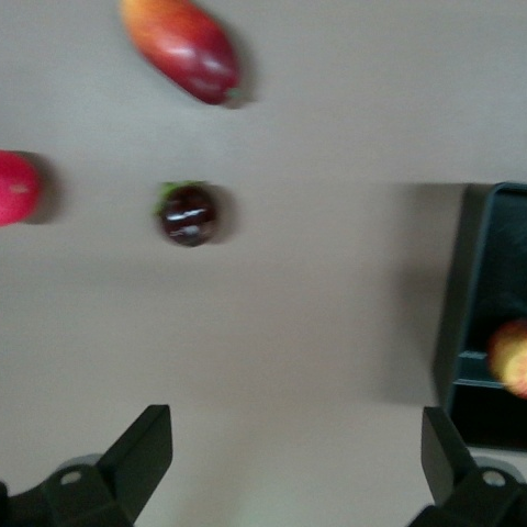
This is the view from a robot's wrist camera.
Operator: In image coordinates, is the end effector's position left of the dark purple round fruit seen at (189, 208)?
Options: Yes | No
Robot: No
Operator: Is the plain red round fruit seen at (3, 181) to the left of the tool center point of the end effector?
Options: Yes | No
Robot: Yes
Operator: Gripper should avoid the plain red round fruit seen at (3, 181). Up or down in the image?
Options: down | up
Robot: down
